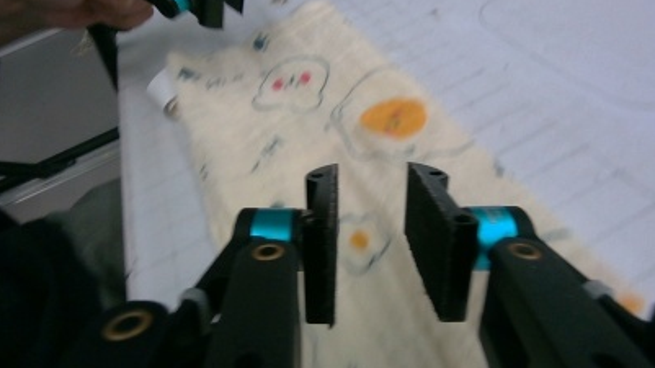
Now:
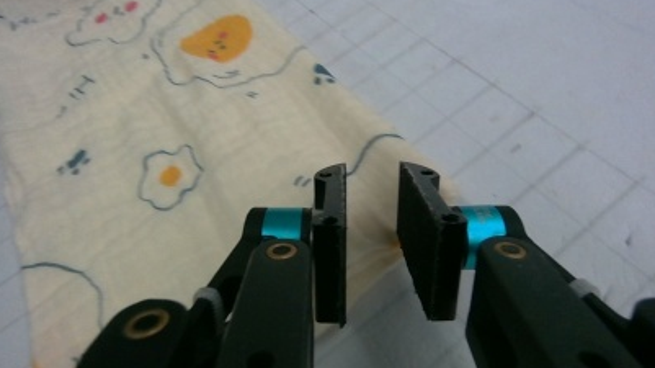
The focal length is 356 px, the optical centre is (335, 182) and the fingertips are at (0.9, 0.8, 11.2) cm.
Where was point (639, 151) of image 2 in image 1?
out of view
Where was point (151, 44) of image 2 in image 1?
[331, 115]
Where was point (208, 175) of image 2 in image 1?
[395, 244]
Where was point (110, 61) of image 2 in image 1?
[294, 126]
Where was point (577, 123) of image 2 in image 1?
out of view
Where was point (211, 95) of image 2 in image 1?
[394, 170]
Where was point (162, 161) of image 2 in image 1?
[351, 225]
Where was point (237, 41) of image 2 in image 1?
[411, 122]
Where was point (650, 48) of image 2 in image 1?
out of view
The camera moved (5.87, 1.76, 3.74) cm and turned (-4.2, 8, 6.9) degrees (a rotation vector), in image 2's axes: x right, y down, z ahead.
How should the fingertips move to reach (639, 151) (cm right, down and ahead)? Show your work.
In image 1: out of view, so can't triangulate
Depth ≈ 11.8 cm
Right of the camera = (x - centre x) · depth / focal length = (639 - 335) · 11.8 / 356 = 10.1 cm
Down from the camera = (y - centre y) · depth / focal length = (151 - 182) · 11.8 / 356 = -1.0 cm
From the fingertips = (right, down, depth) - fingertips = (10.1, -1.0, 11.8) - (0.9, 0.8, 11.2) = (9.2, -1.8, 0.6) cm
Would closing now pinch that exact spot? no
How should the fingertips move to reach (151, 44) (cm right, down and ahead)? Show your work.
In image 1: (331, 115)
Lens distortion: small
Corrected for the turn = (331, 115) rotated by (4.2, -8, -6.9) degrees = (271, 91)
Disparity in x = 271 - 151 = 120 px
Pixels from centre = 271 - 335 = -64 px
Depth = (focal length · move right - pixels from centre · move ahead) / disparity = (356 · 5.87 - (-64) · 3.74) / 120 = (2089.72 - (-239.36)) / 120 = 2329.08 / 120 = 19.4 cm
Right of the camera = (x - centre x) · depth / focal length = (151 - 335) · 19.4 / 356 = -10.0 cm
Down from the camera = (y - centre y) · depth / focal length = (44 - 182) · 19.4 / 356 = -7.5 cm
From the fingertips = (right, down, depth) - fingertips = (-10.0, -7.5, 19.4) - (0.9, 0.8, 11.2) = (-10.9, -8.3, 8.2) cm
Would closing now pinch that exact spot? no
